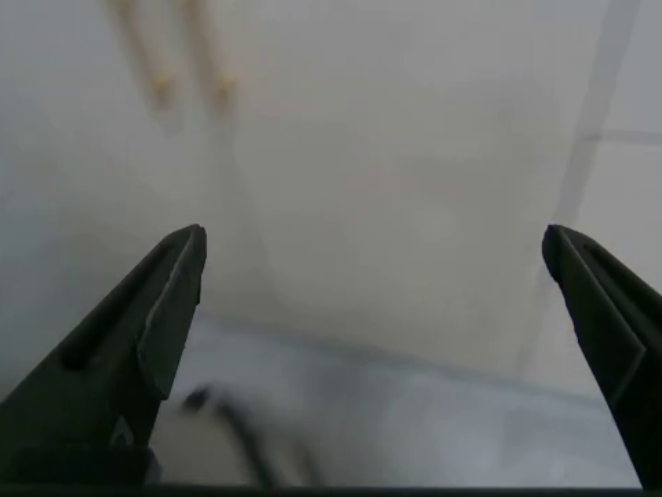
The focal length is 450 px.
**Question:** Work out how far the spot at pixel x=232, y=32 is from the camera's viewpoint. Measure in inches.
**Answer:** 15.8 inches

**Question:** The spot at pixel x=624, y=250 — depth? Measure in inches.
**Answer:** 17.1 inches

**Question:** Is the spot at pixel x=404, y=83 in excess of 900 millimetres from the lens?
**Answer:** no

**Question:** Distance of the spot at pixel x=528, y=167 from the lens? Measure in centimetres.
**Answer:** 40.3 centimetres

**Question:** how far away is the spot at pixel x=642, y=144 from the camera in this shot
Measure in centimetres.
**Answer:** 35.4 centimetres

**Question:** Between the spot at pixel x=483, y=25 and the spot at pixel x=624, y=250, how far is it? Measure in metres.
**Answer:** 0.266 metres

